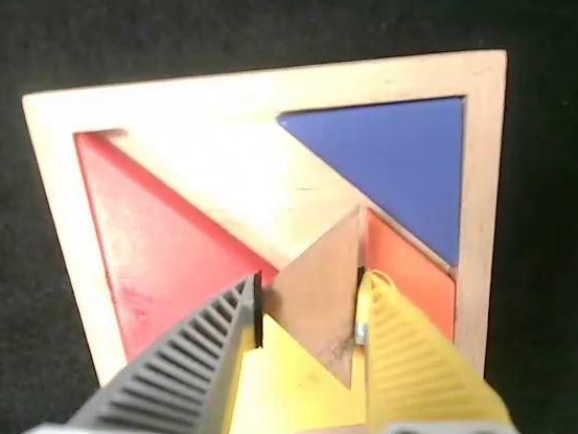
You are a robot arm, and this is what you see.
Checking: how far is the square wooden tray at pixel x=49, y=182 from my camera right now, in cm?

approx. 12.8 cm

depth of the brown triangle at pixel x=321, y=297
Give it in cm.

approx. 12.0 cm

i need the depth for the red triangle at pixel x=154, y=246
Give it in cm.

approx. 13.3 cm

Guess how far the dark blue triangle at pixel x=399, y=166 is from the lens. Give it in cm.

approx. 13.0 cm

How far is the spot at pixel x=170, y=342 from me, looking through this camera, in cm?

approx. 10.0 cm

